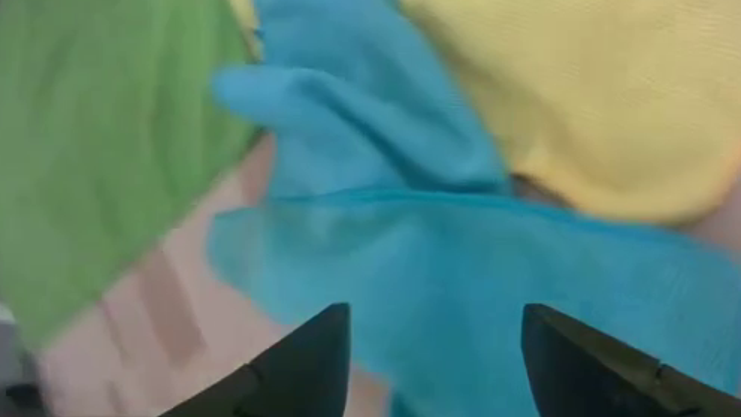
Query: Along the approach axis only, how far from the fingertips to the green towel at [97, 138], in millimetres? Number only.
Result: 269
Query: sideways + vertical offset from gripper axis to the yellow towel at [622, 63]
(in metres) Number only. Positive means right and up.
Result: [+0.078, +0.053]
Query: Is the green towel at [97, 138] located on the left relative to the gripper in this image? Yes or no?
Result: yes
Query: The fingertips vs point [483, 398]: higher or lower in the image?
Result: higher
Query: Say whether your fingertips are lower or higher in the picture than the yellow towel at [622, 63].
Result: lower
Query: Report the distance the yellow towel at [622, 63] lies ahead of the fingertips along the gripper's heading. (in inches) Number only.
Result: 4.0
